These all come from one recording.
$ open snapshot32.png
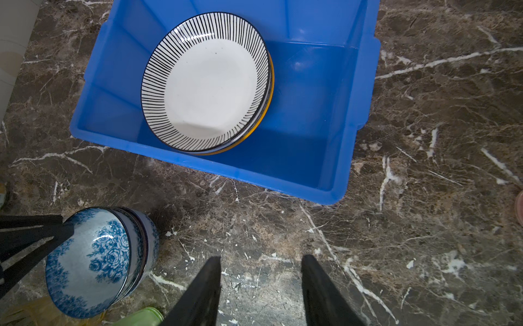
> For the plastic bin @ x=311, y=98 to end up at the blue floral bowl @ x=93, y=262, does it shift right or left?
left
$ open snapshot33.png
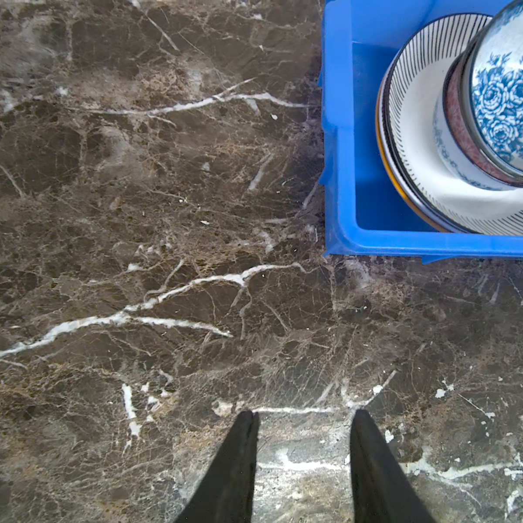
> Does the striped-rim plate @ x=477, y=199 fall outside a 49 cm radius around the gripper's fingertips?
no
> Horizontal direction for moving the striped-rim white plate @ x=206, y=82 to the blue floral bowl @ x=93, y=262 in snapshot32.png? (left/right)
left
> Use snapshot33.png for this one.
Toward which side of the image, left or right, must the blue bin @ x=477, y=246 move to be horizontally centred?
left
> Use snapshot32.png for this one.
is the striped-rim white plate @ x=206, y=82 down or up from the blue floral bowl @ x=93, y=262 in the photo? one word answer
up
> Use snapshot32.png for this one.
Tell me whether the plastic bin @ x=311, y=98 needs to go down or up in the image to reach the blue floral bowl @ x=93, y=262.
down
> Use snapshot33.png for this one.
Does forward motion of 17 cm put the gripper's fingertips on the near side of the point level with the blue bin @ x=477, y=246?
no
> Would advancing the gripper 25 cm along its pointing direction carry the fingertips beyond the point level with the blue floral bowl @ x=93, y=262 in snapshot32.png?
yes
